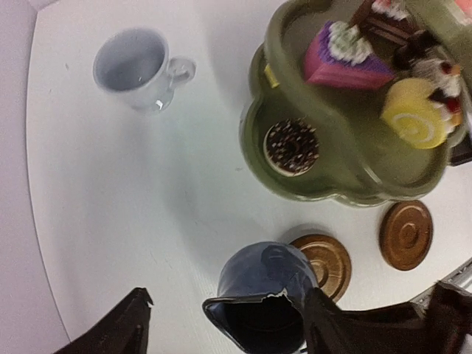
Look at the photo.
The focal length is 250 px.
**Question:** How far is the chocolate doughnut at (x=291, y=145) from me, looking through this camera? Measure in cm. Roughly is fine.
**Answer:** approx. 29 cm

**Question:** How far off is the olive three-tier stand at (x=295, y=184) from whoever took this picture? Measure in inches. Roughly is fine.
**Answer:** approx. 12 in

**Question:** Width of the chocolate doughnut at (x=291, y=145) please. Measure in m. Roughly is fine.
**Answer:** approx. 0.07 m

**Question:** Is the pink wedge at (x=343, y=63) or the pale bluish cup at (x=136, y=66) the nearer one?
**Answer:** the pink wedge

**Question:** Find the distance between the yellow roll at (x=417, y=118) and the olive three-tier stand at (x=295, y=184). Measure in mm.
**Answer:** approx. 178 mm

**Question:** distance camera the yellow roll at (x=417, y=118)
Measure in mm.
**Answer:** approx. 155 mm

